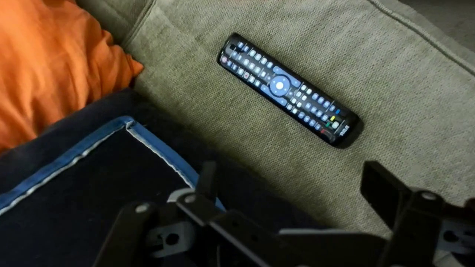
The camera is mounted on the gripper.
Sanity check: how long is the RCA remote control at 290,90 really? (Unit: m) about 0.191 m
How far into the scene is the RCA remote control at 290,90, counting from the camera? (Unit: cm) about 33.0 cm
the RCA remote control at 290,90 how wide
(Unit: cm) about 4.0 cm
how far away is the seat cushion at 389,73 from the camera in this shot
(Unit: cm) about 32.0 cm
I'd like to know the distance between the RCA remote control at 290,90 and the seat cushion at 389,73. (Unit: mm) about 117 mm
